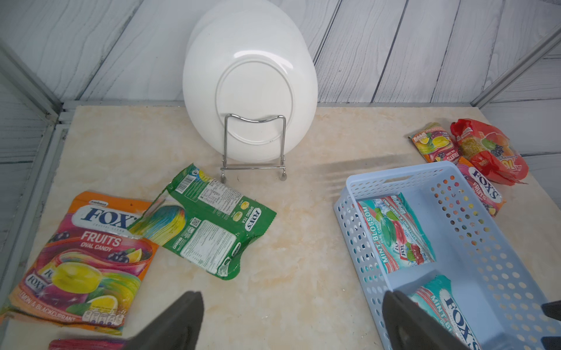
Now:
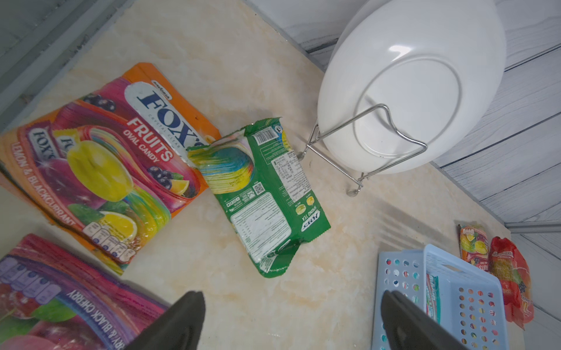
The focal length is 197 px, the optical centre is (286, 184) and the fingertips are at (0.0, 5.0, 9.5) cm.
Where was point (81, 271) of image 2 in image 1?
[93, 346]
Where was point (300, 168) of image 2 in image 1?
[225, 188]
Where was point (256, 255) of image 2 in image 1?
[211, 268]
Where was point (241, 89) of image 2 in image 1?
[158, 163]
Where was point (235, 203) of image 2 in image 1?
[179, 243]
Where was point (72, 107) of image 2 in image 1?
[44, 250]
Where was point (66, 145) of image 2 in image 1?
[49, 275]
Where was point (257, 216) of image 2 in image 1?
[202, 241]
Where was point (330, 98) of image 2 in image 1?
[205, 131]
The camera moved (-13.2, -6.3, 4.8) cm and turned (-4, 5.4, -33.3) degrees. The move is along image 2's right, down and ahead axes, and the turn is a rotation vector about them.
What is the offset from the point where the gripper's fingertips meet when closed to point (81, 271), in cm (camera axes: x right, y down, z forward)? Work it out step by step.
Match in image 1: (93, 346)
Lens distortion: small
With the camera's turn undone = (93, 346) rotated by (4, -5.4, 33.3) degrees = (-1, 197)
Disparity in x = -1 - 81 = -82 px
Pixels from centre = -1 - 286 = -287 px
Depth = (focal length * move right - pixels from centre * move ahead) / disparity = (197 * (-13.2) - (-287) * 4.8) / (-82) = (-2600.4 - (-1377.6)) / (-82) = -1222.8 / (-82) = 14.9 cm
Right of the camera: about -15.7 cm
Down from the camera: about 6.1 cm
From the fingertips = (right, down, depth) - fingertips = (-15.7, 6.1, 14.9) - (0.0, 5.0, 9.5) = (-15.7, 1.1, 5.4) cm
Between the fingers? no
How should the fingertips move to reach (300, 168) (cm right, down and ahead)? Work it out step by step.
Match in image 1: (225, 188)
Lens distortion: small
With the camera's turn undone = (225, 188) rotated by (4, -5.4, 33.3) degrees = (217, 134)
Disparity in x = 217 - 300 = -83 px
Pixels from centre = 217 - 286 = -69 px
Depth = (focal length * move right - pixels from centre * move ahead) / disparity = (197 * (-13.2) - (-69) * 4.8) / (-83) = (-2600.4 - (-331.2)) / (-83) = -2269.2 / (-83) = 27.3 cm
Right of the camera: about 1.8 cm
Down from the camera: about -2.1 cm
From the fingertips = (right, down, depth) - fingertips = (1.8, -2.1, 27.3) - (0.0, 5.0, 9.5) = (1.8, -7.1, 17.8) cm
Between the fingers? no
